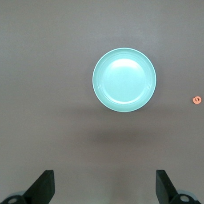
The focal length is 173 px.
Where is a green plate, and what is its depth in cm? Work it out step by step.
Position in the image: (124, 80)
Edge pixels: (101, 57), (147, 102)
Apparent size = √((147 - 101)² + (102 - 57)²) = 64 px
Actual size ≈ 19.9 cm
Depth = focal length × actual size / apparent size = 173 × 19.9 / 64 = 53.8 cm
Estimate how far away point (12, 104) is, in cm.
59.0
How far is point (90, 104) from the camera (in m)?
0.579
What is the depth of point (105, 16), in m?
0.520
